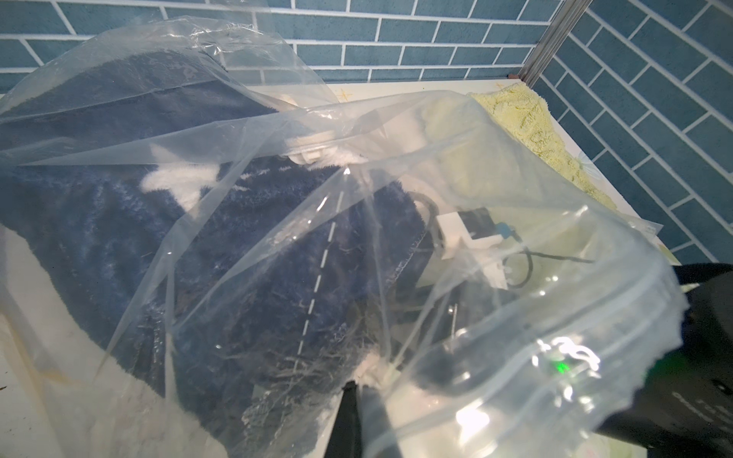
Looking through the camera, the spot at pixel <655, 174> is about 47.8 centimeters away.
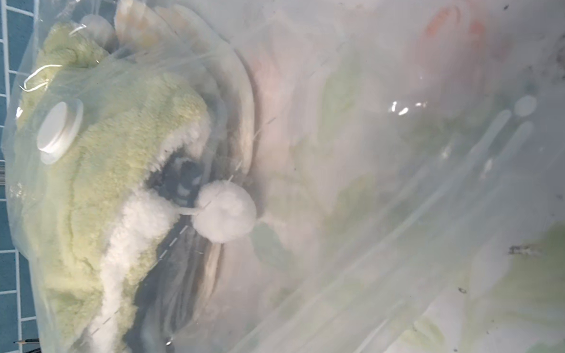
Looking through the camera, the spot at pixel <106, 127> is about 22.4 centimeters away.
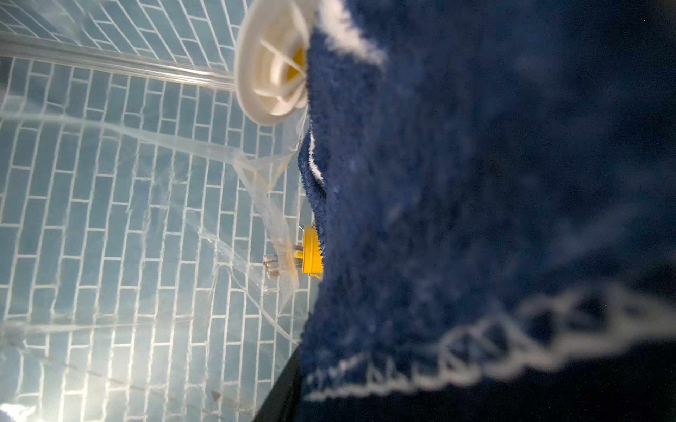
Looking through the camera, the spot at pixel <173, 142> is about 60.7 centimeters away.
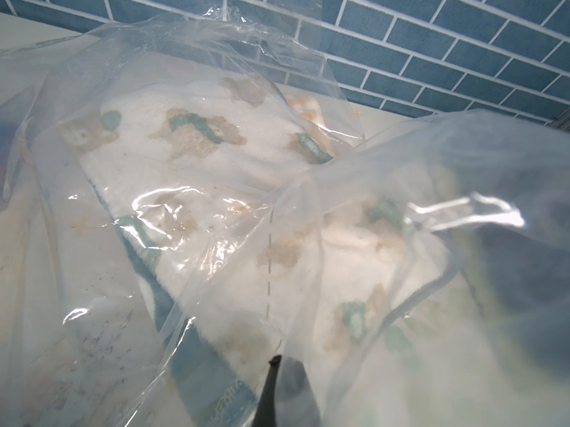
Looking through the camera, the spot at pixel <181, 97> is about 22.3 centimeters away.
